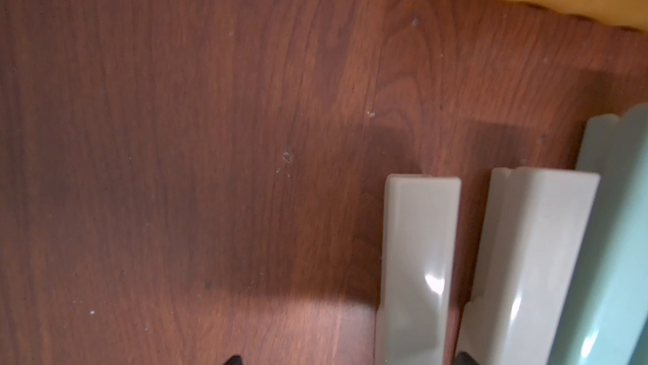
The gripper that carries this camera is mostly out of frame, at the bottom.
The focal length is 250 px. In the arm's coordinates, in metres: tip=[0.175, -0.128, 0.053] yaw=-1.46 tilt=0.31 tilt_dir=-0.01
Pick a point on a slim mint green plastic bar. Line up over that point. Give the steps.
Slim mint green plastic bar: at (597, 321)
Spot straight below the gripper: (350, 300)
Error right in the picture ≈ 0.107 m
Error up in the picture ≈ 0.004 m
Picture right, in the arm's axes = (cos(yaw), sin(yaw)) = (cos(-1.46), sin(-1.46)) = (0.111, -0.994)
Picture up, in the arm's axes = (-sin(yaw), cos(yaw)) = (0.994, 0.111)
Move = error right × picture right + error up × picture up = 0.107 × (0.111, -0.994) + 0.004 × (0.994, 0.111) = (0.016, -0.106) m
Target = tip + move = (0.175, -0.128) + (0.016, -0.106) = (0.191, -0.234) m
Distance to move = √(0.016² + (-0.106)²) = 0.107 m
Lined up already (within 0.02 m)? 0.107 ≥ 0.02, so no
